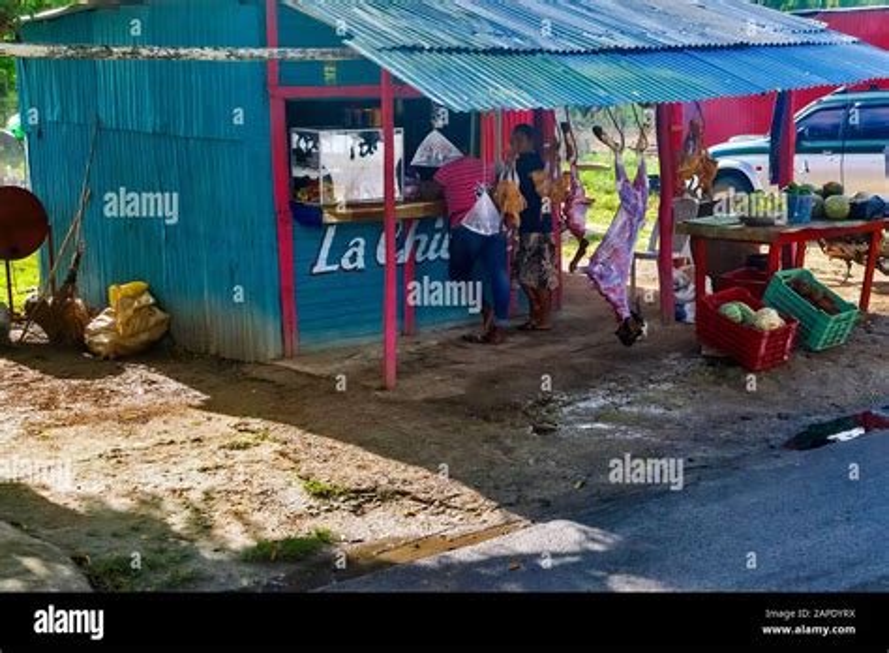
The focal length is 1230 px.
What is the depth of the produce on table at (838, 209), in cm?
1211.7
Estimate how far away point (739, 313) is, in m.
10.531
